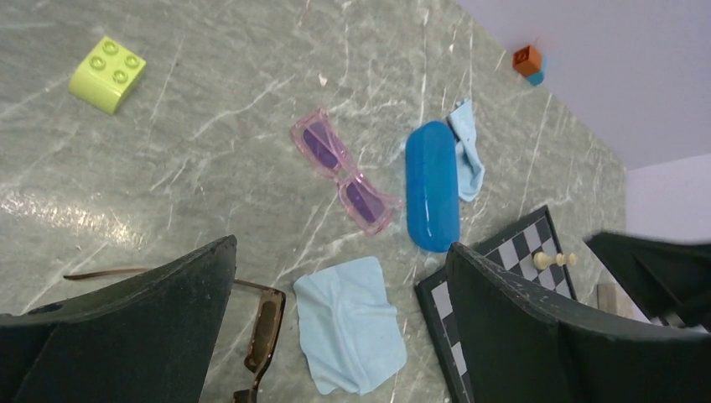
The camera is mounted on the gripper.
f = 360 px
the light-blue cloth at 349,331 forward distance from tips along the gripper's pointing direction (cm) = 5.1
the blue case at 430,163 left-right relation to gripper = right
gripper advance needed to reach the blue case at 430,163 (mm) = 228
